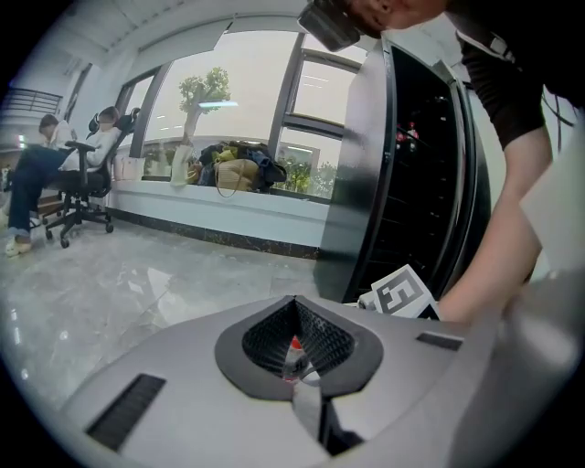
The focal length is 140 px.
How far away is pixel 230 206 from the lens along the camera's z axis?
849 millimetres

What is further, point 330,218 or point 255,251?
point 255,251

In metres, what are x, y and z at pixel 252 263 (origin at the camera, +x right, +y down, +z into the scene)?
(-0.234, 0.189, 0.772)

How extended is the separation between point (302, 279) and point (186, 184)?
97.7cm

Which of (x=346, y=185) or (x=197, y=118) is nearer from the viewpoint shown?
(x=346, y=185)

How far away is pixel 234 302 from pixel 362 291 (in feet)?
1.518

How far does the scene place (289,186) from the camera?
3.769 feet

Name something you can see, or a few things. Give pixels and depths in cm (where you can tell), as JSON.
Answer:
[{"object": "dark fridge", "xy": [416, 174], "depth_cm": 44.0}, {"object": "bottle", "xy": [293, 352]}]

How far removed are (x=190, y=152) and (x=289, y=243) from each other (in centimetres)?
93.4

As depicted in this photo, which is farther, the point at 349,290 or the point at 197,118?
the point at 197,118

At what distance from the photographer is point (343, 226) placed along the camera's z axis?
510 millimetres

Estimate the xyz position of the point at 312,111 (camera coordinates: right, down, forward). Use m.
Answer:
(0.170, -1.067, 0.977)

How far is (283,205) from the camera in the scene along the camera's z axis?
863 mm

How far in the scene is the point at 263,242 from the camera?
36.33 inches

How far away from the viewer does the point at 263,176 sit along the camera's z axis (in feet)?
2.915

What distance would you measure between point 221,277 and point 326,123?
1.348 metres

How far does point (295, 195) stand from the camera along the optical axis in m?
1.140

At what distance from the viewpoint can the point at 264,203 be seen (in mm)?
855
